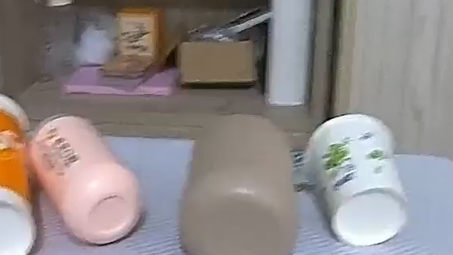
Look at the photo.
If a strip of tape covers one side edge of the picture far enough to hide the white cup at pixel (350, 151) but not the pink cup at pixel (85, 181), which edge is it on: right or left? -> right
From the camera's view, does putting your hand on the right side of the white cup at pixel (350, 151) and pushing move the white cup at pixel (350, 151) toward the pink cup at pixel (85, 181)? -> yes
